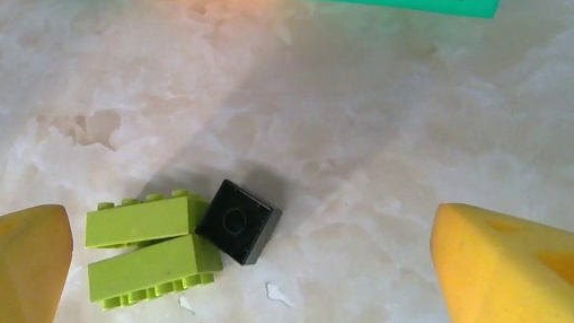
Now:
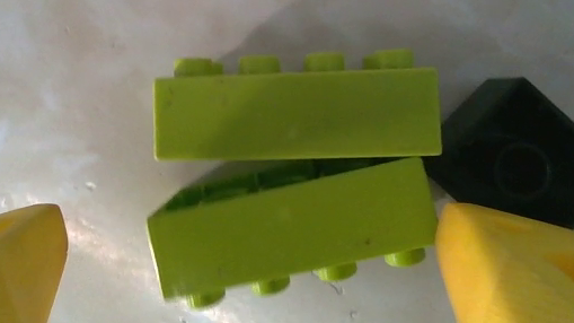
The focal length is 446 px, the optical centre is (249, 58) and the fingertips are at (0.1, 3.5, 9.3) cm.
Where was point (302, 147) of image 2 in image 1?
[138, 236]
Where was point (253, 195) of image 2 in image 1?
[127, 254]
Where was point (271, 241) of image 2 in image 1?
[131, 274]
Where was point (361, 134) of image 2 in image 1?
[161, 227]
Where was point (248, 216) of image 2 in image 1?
[122, 264]
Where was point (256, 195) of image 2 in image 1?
[128, 254]
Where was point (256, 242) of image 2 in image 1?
[125, 275]
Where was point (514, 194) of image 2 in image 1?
[232, 232]
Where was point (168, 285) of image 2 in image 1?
[93, 296]
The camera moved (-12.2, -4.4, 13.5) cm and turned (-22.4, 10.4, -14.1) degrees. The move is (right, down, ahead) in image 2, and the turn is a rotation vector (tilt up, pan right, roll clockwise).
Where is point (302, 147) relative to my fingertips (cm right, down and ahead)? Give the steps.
Match in image 1: (138, 236)
Lens distortion: small
With the camera's turn undone = (138, 236) rotated by (22.4, -10.4, 14.1) degrees = (37, 18)
Shift in x = 37 - 302 = -265 px
Pixels from centre = 37 - 249 = -212 px
Depth = (focal length × move right - pixels from centre × move ahead) / shift = (446 × (-12.2) - (-212) × 13.5) / (-265) = (-5441.2 - (-2862)) / (-265) = -2579.2 / (-265) = 9.7 cm
Right of the camera = (x - centre x) × depth / focal length = (302 - 249) × 9.7 / 446 = 1.2 cm
Down from the camera = (y - centre y) × depth / focal length = (147 - 58) × 9.7 / 446 = 1.9 cm
Offset = (right, down, depth) - fingertips = (1.2, 1.9, 9.7) - (0.1, 3.5, 9.3) = (1.1, -1.6, 0.4) cm
Is that point where the fingertips would close? maybe
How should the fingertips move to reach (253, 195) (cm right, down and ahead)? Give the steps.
Match in image 1: (127, 254)
Lens distortion: small
With the camera's turn undone = (127, 254) rotated by (22.4, -10.4, 14.1) degrees = (24, 32)
Shift in x = 24 - 253 = -229 px
Pixels from centre = 24 - 249 = -225 px
Depth = (focal length × move right - pixels from centre × move ahead) / shift = (446 × (-12.2) - (-225) × 13.5) / (-229) = (-5441.2 - (-3037.5)) / (-229) = -2403.7 / (-229) = 10.5 cm
Right of the camera = (x - centre x) × depth / focal length = (253 - 249) × 10.5 / 446 = 0.1 cm
Down from the camera = (y - centre y) × depth / focal length = (195 - 58) × 10.5 / 446 = 3.2 cm
Offset = (right, down, depth) - fingertips = (0.1, 3.2, 10.5) - (0.1, 3.5, 9.3) = (0.0, -0.3, 1.2) cm
Is that point where the fingertips would close? maybe
